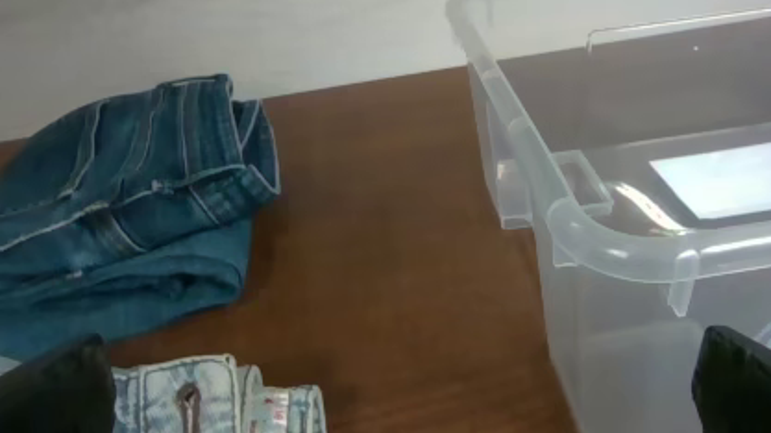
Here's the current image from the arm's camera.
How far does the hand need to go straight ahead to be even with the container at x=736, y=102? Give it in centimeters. 34.5
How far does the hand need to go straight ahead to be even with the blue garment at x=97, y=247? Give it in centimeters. 21.0
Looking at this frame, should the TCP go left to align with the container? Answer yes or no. no
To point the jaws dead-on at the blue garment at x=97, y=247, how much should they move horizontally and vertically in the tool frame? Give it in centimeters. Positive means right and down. (-17.8, 12.8)
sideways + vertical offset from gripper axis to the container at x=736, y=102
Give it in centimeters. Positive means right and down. (24.4, 9.2)
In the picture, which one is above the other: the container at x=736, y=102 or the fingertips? the container at x=736, y=102
